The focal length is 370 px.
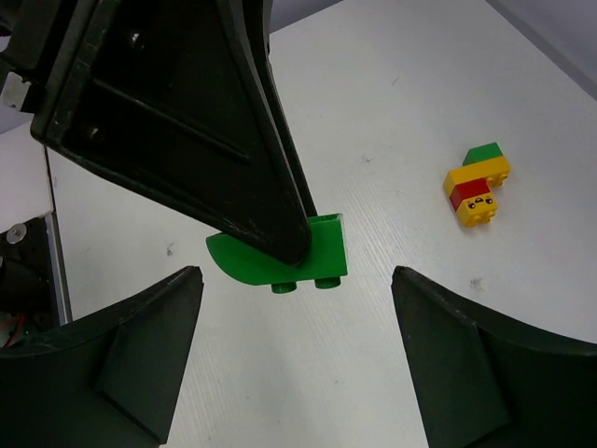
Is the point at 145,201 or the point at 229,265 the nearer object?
the point at 229,265

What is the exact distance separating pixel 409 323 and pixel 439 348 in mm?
27

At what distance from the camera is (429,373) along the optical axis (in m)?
0.10

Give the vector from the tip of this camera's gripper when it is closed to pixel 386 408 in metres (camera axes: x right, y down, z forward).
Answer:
(0.088, 0.158, 0.202)

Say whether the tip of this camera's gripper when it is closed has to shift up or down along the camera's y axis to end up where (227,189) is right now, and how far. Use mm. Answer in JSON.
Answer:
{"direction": "up", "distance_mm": 31}

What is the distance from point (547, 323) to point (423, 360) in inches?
12.94

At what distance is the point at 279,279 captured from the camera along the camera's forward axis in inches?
5.06

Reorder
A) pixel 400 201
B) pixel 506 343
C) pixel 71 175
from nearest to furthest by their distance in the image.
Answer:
pixel 506 343
pixel 400 201
pixel 71 175

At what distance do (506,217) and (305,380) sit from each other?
28.1cm

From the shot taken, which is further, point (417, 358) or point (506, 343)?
point (417, 358)

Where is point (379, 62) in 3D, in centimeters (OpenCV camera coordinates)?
(12.0, -23.0, 52.4)

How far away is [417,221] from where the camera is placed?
16.56 inches

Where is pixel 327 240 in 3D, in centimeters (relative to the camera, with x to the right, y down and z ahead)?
(1.1, 0.6, 12.3)

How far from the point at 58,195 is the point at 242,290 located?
12.62 inches

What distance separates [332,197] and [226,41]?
0.36m

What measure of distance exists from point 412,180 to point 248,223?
365mm

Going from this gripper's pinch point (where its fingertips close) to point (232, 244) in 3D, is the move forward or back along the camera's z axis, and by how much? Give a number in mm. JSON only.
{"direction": "back", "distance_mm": 22}

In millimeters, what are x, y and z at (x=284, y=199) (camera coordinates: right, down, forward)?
(-3, -7, 114)

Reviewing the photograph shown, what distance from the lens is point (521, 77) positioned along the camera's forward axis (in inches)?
18.77

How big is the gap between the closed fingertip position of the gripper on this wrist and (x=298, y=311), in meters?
0.26

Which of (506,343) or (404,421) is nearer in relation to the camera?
(506,343)

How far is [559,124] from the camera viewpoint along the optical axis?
17.35 inches

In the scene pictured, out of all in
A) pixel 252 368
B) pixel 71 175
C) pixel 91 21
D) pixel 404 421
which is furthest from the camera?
pixel 71 175

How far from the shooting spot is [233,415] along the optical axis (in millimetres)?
370

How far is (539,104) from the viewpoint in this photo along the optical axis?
1.497ft

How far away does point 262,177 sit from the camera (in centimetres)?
11.2

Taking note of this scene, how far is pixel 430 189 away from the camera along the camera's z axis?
0.43m
